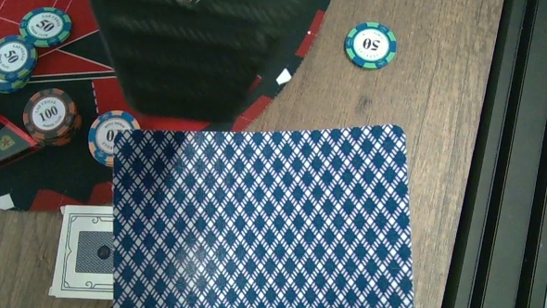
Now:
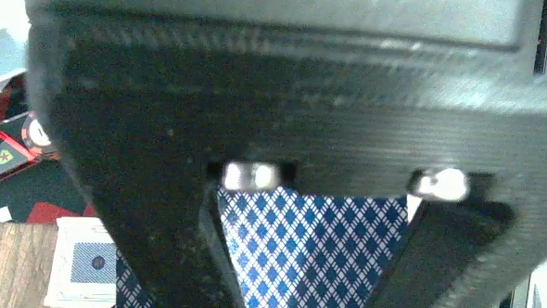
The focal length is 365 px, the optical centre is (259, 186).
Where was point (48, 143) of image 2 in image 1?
[51, 128]
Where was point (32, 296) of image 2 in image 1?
[37, 285]
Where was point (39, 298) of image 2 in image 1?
[44, 287]
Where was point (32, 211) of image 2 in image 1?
[35, 199]
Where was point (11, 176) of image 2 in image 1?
[13, 163]
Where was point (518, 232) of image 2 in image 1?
out of view
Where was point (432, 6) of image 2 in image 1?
out of view
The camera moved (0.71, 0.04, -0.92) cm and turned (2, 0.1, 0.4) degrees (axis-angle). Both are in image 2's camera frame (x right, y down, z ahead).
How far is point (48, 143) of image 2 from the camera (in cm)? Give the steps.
Match in image 1: (51, 128)
Lens distortion: small
Corrected for the turn = (51, 128) rotated by (-2, -0.1, -0.4) degrees = (51, 142)
Shift in x = 51 - 48 = 3 px, too small to triangulate
Estimated depth ≈ 27.8 cm
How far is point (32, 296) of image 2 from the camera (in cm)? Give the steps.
Match in image 1: (37, 285)
Lens distortion: small
Corrected for the turn = (37, 285) rotated by (-2, -0.1, -0.4) degrees = (35, 301)
Shift in y = 301 - 296 = 5 px, too small to triangulate
Estimated depth ≈ 27.7 cm
